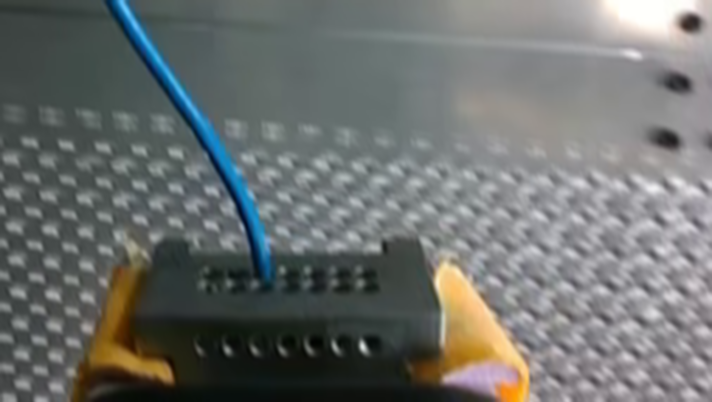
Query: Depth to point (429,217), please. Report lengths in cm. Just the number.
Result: 47.2
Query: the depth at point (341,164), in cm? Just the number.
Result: 45.9
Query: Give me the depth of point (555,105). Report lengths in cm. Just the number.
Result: 45.4
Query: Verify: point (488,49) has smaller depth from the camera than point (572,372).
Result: Yes
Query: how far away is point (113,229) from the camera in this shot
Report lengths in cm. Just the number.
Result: 46.5
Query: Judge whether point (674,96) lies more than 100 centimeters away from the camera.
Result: No
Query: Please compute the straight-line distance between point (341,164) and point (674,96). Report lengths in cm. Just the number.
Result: 17.4
